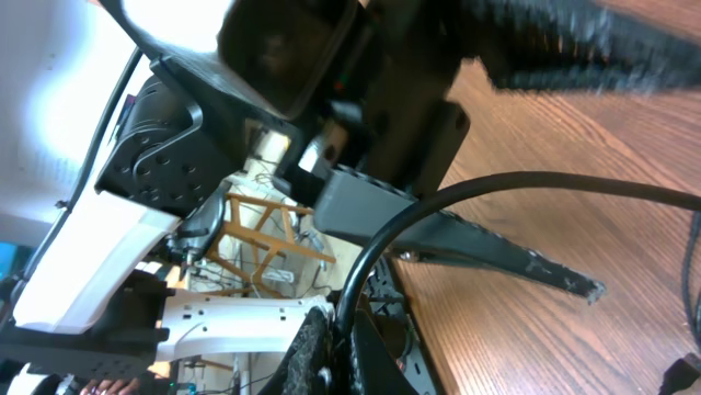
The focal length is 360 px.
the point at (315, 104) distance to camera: 126 mm.
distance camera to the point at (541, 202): 463 mm.
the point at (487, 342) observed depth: 457 mm.
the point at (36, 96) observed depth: 2500 mm.
